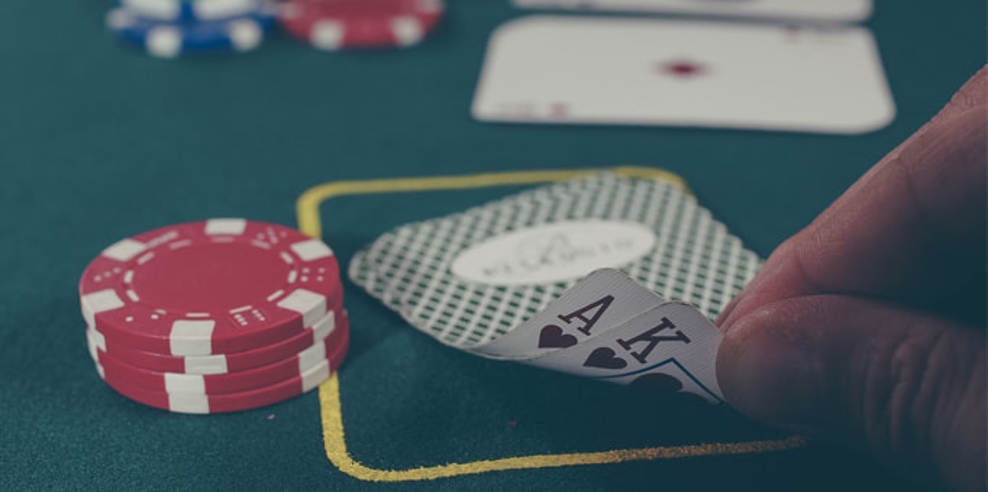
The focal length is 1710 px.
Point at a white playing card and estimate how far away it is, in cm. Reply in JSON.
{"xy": [684, 74], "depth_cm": 37.3}
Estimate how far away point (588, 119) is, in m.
0.351
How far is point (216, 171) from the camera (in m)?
0.326
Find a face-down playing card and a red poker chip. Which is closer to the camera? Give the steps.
Face-down playing card: pixel (549, 262), depth ≈ 28.7 cm
Red poker chip: pixel (210, 288), depth ≈ 25.3 cm
Compare the depths: 25.3 < 28.7
Closer: red poker chip
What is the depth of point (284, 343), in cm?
24.6
